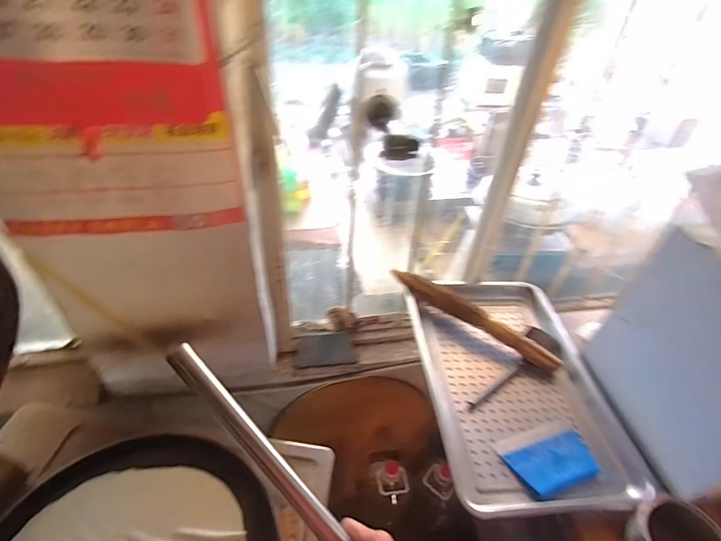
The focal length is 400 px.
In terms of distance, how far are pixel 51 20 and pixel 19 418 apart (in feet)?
2.901

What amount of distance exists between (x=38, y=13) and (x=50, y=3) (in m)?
0.020

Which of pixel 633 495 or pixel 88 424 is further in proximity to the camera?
pixel 88 424

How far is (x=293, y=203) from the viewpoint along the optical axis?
1.598m

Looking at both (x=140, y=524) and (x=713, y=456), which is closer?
(x=140, y=524)

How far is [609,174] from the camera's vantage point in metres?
1.374

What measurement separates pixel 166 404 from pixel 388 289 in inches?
30.32

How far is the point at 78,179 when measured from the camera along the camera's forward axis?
0.668 m

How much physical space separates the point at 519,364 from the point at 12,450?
1180mm

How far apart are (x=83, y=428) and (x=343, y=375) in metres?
0.656

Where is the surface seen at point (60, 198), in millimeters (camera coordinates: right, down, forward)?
(-510, -122, 684)

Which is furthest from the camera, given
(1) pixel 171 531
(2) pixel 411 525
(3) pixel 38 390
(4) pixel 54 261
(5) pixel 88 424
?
(2) pixel 411 525

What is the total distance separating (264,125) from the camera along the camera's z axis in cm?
74.9

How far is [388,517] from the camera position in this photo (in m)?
1.392

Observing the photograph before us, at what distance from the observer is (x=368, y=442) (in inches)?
56.93

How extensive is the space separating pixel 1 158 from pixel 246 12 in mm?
443

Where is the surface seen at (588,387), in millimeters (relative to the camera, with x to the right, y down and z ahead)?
(540, 278, 918)

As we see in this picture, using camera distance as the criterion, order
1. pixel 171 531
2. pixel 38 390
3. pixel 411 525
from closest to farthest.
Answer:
pixel 171 531 → pixel 38 390 → pixel 411 525

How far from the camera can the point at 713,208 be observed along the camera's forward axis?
709mm

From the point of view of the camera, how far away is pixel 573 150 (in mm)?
1440

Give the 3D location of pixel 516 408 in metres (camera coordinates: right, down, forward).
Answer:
(0.359, 0.317, 0.889)

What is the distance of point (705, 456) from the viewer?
2.919 feet

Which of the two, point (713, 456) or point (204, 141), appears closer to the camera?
point (204, 141)
